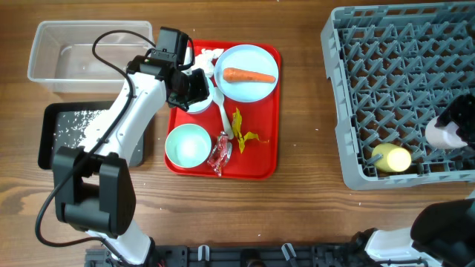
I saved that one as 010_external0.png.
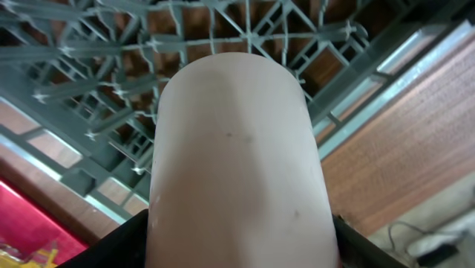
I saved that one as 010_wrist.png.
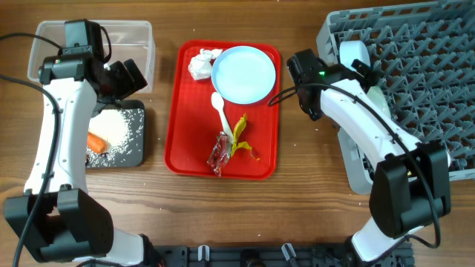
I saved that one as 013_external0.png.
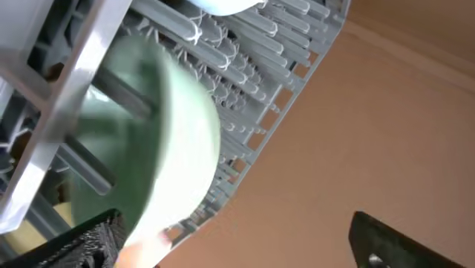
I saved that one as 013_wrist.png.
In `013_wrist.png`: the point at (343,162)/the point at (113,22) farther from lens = the point at (343,162)
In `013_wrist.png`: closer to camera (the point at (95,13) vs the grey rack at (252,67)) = the point at (95,13)
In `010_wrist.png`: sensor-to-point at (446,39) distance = 16.1 cm
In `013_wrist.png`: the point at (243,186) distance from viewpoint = 57.2 cm
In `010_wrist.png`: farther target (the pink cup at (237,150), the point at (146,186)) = the point at (146,186)
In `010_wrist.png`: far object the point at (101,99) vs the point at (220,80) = the point at (101,99)
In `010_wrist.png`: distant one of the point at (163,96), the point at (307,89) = the point at (307,89)
